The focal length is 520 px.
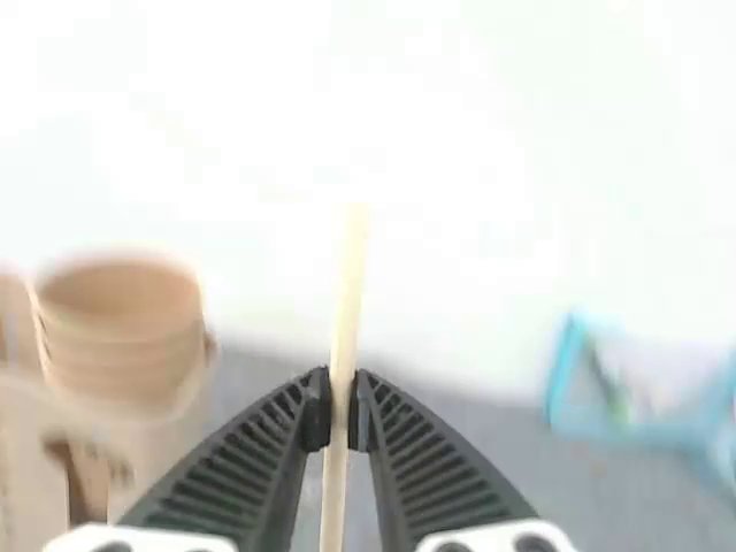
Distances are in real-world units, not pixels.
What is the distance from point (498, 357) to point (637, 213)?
0.219m

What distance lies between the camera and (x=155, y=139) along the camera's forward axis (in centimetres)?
51.4

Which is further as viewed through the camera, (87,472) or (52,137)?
(52,137)

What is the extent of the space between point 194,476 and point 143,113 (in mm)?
490

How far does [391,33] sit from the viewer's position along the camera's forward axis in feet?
1.553

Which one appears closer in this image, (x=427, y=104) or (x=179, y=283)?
(x=179, y=283)

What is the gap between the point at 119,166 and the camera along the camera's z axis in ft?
1.735

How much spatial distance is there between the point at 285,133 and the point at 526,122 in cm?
23.2

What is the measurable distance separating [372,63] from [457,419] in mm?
343

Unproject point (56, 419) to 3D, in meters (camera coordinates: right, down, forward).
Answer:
(-0.155, 0.076, 0.266)

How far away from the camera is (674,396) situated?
0.577 meters

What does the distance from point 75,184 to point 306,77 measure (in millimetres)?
265

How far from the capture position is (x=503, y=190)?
0.533 m

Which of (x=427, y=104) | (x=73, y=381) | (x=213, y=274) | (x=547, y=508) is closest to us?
(x=73, y=381)

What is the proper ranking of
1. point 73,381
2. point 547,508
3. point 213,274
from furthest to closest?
point 213,274
point 547,508
point 73,381

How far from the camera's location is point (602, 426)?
0.549 m

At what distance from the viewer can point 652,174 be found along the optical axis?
51.8 centimetres

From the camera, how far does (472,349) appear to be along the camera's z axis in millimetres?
622

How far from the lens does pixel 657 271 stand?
0.566m

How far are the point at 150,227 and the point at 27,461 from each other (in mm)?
320

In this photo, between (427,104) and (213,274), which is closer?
(427,104)

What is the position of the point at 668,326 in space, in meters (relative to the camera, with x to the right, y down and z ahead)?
(0.349, 0.064, 0.599)

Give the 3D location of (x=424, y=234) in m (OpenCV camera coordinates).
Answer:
(0.067, -0.039, 0.559)
